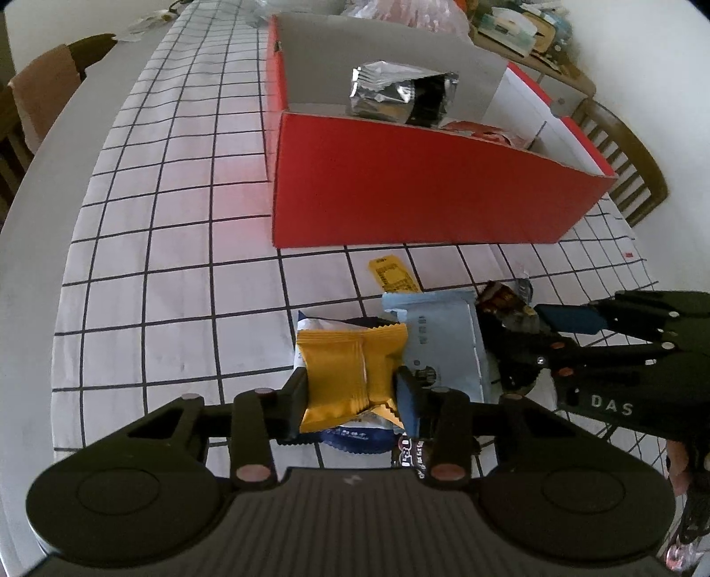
Does this frame include the yellow packet? Yep.
Depth check: which is nearer the camera, the spot at pixel column 452, row 112 or the spot at pixel column 372, row 100? The spot at pixel column 372, row 100.
Check if the spot at pixel column 254, row 41 is closer to camera than the spot at pixel column 468, row 190. Nope.
Any silver packet in view? Yep.
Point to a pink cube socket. No pink cube socket in this image.
Is there a red box in view? Yep.
